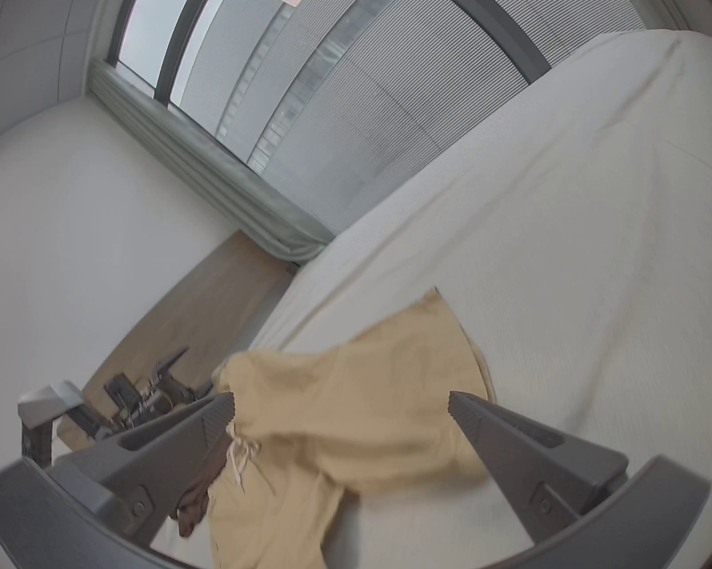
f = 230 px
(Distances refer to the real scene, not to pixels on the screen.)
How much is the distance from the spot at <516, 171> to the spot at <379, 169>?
862 mm
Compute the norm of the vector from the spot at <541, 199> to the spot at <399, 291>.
239 mm
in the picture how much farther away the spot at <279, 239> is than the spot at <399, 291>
916 mm
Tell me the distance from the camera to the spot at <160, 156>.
1073 mm
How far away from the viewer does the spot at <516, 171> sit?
314 mm
